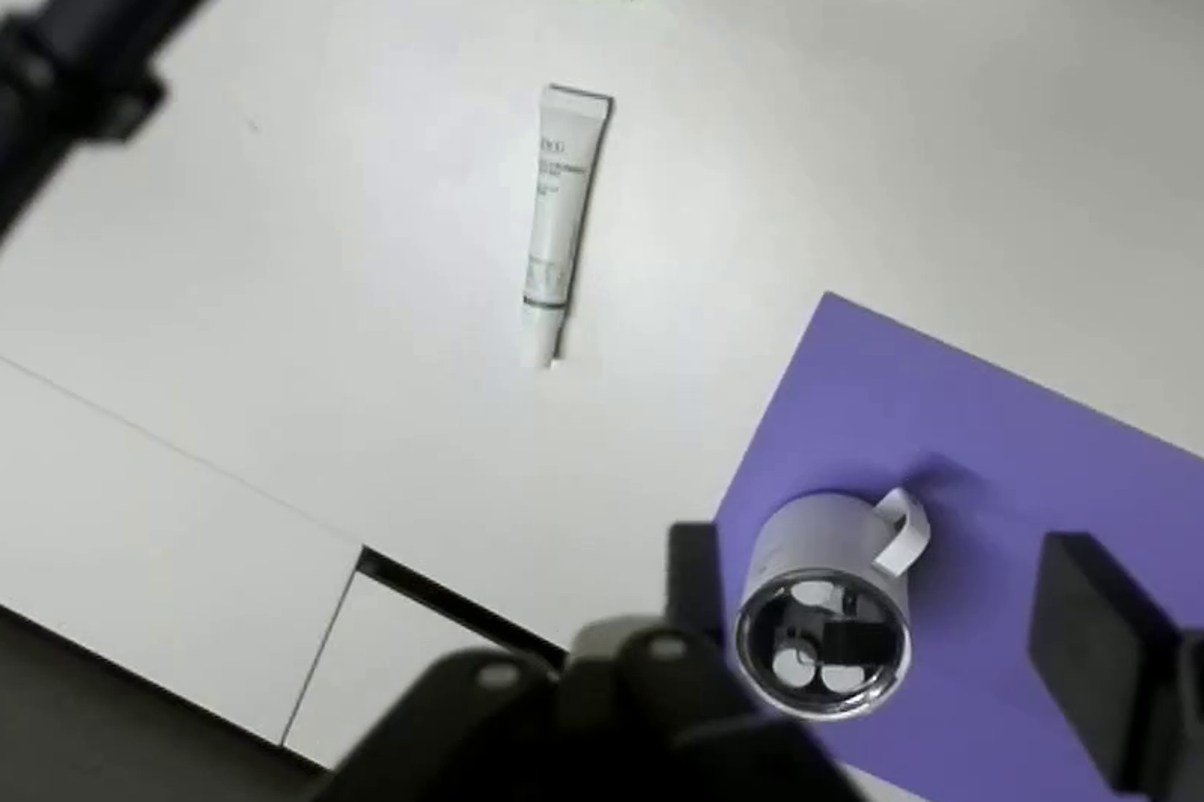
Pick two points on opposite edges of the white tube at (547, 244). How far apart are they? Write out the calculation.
Actual size: about 12.8 cm
Edges: (528, 342), (578, 91)
Apparent size = sqrt((578 - 528)^2 + (342 - 91)^2) = 256 px
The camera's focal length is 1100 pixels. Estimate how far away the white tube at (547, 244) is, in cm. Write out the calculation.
Depth = focal length * actual size / apparent size = 1100 * 12.8 / 256 = 55.0 cm
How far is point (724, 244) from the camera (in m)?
0.564
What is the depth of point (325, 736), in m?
0.730
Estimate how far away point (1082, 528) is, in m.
0.591
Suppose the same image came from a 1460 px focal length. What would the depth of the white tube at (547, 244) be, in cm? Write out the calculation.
Depth = focal length * actual size / apparent size = 1460 * 12.8 / 256 = 73.0 cm
